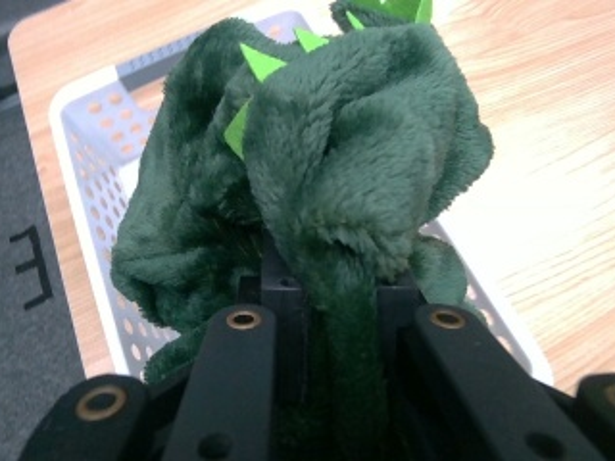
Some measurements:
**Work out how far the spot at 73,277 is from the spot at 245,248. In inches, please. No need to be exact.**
I'd say 9 inches.

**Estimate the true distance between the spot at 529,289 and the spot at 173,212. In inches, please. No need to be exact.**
I get 9 inches.

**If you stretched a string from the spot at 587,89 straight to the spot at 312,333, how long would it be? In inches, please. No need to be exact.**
~13 inches

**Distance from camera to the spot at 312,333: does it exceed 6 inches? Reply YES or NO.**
NO

